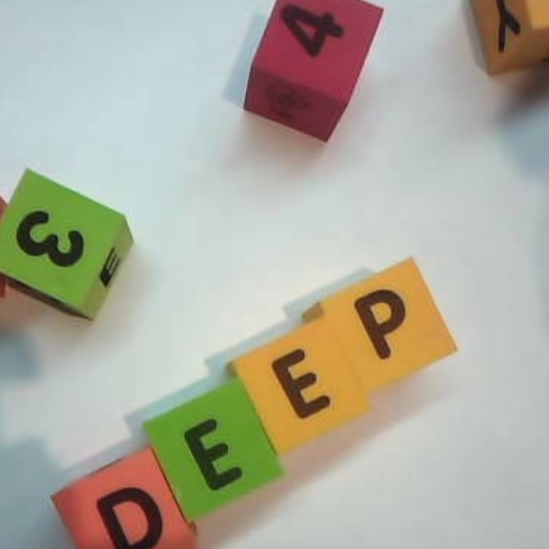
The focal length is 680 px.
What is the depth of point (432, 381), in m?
0.372
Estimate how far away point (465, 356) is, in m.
0.374
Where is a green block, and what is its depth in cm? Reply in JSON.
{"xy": [56, 242], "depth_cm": 31.6}
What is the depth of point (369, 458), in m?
0.367
